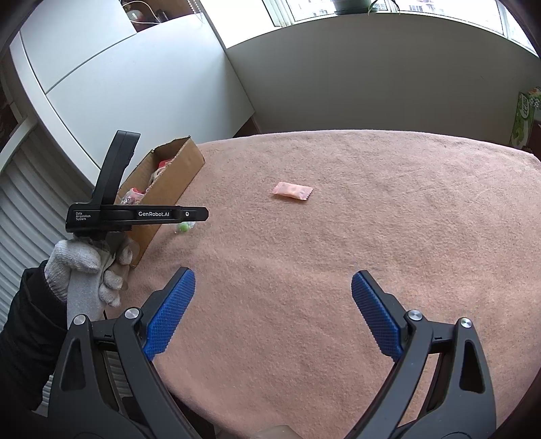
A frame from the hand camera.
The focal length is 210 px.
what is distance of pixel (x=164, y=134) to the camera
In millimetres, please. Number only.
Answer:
506
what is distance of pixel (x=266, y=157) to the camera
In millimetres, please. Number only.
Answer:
324
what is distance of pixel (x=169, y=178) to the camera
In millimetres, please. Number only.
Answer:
326
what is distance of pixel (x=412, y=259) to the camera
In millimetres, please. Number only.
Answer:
150
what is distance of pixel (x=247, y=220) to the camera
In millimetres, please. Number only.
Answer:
256
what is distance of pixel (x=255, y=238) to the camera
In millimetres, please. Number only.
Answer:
233
